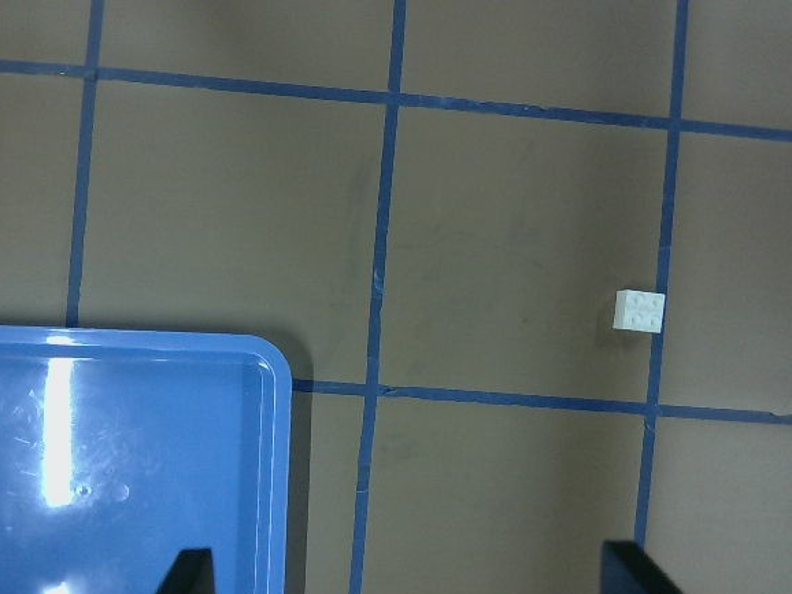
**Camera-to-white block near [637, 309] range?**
52.3cm.

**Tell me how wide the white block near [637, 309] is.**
3.7cm.

